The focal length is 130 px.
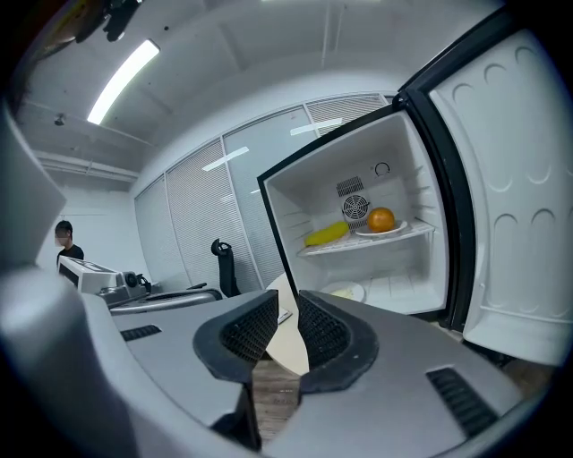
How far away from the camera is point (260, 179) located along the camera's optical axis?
1.233 feet

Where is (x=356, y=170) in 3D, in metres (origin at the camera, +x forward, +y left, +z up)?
(0.398, -0.229, 0.186)

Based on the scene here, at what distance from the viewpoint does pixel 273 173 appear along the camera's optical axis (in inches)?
13.57

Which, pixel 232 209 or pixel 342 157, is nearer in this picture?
pixel 342 157

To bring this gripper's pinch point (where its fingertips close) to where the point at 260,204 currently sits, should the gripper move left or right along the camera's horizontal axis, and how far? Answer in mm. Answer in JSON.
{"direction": "left", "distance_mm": 274}

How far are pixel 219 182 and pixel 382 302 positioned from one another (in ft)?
5.722

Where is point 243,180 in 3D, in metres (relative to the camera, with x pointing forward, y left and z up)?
(1.436, 0.496, 0.524)

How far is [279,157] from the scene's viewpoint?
136.5cm

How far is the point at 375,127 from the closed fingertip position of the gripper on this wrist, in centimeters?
31.7

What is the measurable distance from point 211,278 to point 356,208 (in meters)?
1.809

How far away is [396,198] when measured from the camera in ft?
1.132

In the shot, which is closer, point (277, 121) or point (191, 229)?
point (277, 121)

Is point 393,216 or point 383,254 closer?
point 393,216

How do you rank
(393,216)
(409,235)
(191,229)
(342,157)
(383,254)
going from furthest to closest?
(191,229) > (383,254) > (342,157) > (393,216) > (409,235)

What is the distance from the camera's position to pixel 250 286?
4.863 feet

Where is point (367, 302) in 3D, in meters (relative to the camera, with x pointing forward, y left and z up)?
(0.301, -0.213, -0.203)

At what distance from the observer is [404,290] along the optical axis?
0.905 ft

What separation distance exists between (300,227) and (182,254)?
1955 millimetres

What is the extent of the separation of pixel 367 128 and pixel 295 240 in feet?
1.108

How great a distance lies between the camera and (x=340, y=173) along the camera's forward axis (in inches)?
16.87

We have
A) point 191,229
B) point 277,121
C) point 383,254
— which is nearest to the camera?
point 383,254

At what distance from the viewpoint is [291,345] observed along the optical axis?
0.300 meters

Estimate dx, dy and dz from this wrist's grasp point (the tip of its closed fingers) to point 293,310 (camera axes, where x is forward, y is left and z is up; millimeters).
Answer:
(355, -30, -265)

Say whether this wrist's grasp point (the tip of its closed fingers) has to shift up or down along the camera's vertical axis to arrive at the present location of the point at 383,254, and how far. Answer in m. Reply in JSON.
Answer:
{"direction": "down", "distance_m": 0.040}

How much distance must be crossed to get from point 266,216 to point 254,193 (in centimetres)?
28.0

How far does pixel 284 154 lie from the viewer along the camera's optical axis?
1.356 metres

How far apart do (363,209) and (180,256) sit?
220.1 cm
